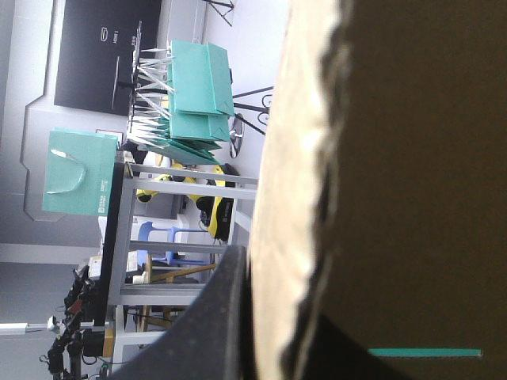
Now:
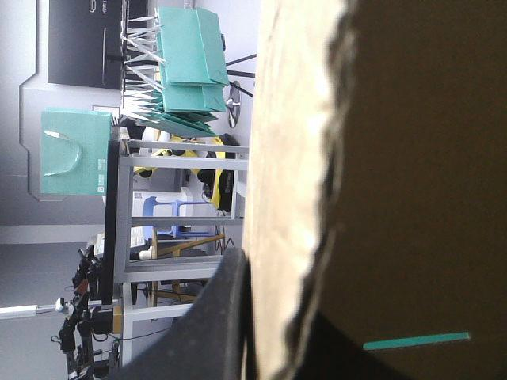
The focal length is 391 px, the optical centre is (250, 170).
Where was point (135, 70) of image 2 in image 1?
[145, 97]
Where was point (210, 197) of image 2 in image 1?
[207, 225]
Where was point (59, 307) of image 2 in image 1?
[51, 326]
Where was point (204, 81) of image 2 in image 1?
[211, 112]
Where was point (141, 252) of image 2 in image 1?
[134, 277]
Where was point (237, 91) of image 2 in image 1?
[240, 123]
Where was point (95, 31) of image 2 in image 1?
[105, 58]
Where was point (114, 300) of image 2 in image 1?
[106, 322]
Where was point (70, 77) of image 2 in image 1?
[76, 101]
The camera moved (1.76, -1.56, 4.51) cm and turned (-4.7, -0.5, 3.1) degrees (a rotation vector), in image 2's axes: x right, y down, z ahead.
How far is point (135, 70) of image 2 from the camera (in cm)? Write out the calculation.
In image 1: (145, 97)
Lens distortion: small
Without the rotation = (145, 97) rotated by (4.7, 0.5, -3.1) degrees = (142, 69)
Parallax in x = 142 - 135 = 7 px, too small to triangulate
Depth by eye ≈ 193.1 cm
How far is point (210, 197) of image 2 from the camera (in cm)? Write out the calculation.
In image 1: (207, 225)
Lens distortion: small
Without the rotation = (207, 225) rotated by (4.7, 0.5, -3.1) degrees = (213, 195)
Parallax in x = 213 - 210 = 3 px, too small to triangulate
Depth by eye ≈ 333.2 cm
